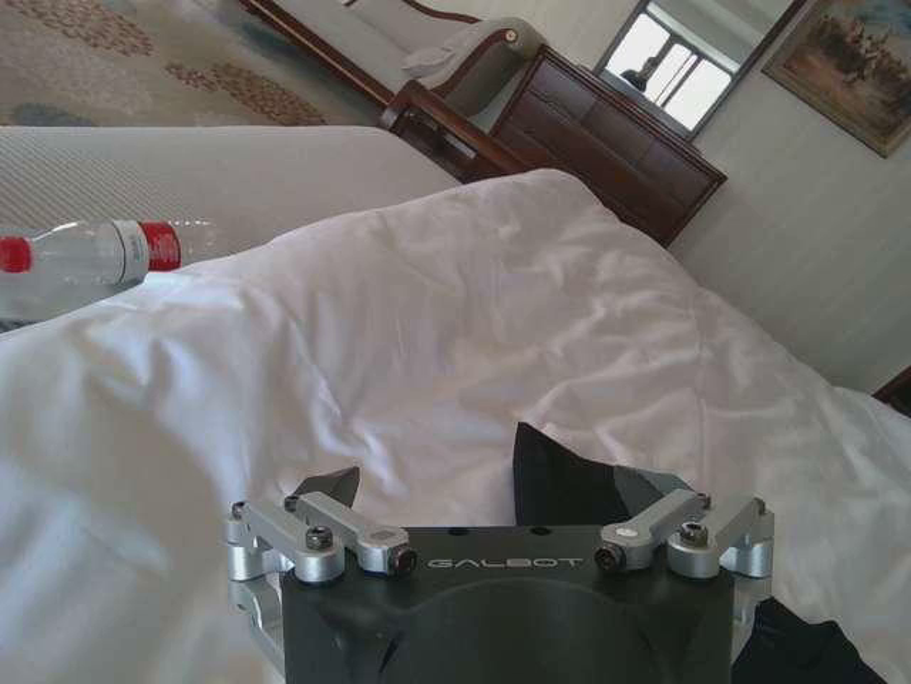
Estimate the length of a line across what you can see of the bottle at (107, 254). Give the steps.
Physical size ≈ 6.2 cm
Edges: (106, 221), (109, 284)
Size in the image = √((109 − 106)² + (284 − 221)²) = 63 px
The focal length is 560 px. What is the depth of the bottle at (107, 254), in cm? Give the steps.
Depth = focal length × physical size / size in the image = 560 × 6.2 / 63 = 55.1 cm
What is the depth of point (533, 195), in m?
1.100
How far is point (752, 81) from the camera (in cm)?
299.4
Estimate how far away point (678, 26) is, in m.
2.994
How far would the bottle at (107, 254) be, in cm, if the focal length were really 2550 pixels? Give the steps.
Depth = focal length × physical size / size in the image = 2550 × 6.2 / 63 = 251.0 cm
